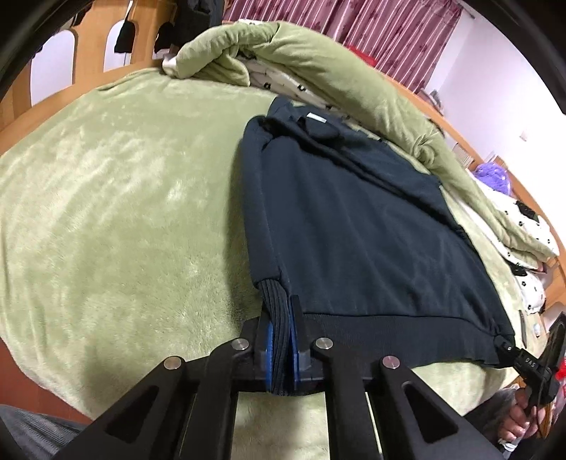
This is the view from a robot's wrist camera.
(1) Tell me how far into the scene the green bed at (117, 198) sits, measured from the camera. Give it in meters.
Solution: 0.157 m
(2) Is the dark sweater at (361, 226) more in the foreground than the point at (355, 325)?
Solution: No
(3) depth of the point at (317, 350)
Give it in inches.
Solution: 2.9 in
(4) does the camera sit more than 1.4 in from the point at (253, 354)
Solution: Yes
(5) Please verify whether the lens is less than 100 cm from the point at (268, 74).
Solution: Yes
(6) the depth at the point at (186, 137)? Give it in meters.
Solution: 0.256 m
